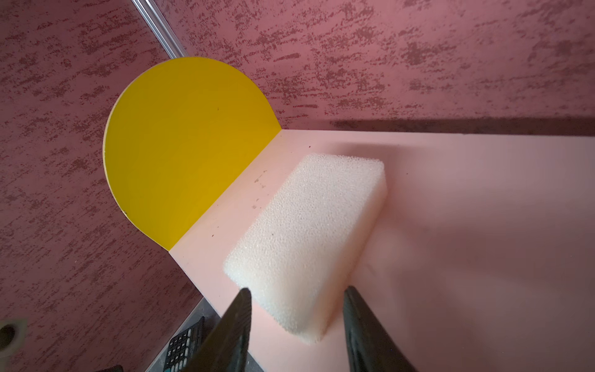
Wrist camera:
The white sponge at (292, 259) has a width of 0.072 m.
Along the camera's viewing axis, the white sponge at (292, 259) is 0.121 m out.
